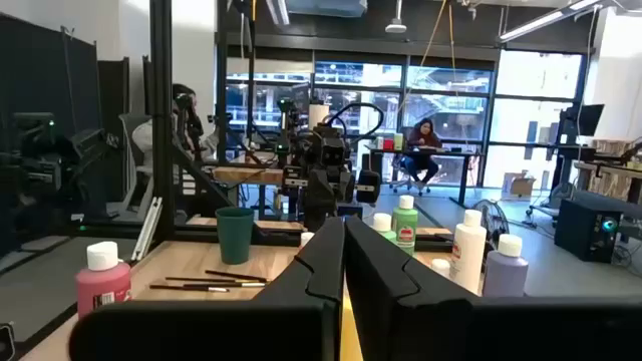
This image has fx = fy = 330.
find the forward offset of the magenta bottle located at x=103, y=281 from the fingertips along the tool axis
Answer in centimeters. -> Roughly 17.8 centimeters
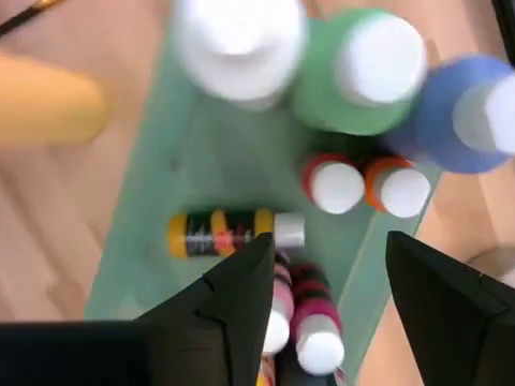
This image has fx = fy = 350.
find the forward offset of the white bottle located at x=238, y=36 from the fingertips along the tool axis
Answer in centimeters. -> Roughly 2.0 centimeters
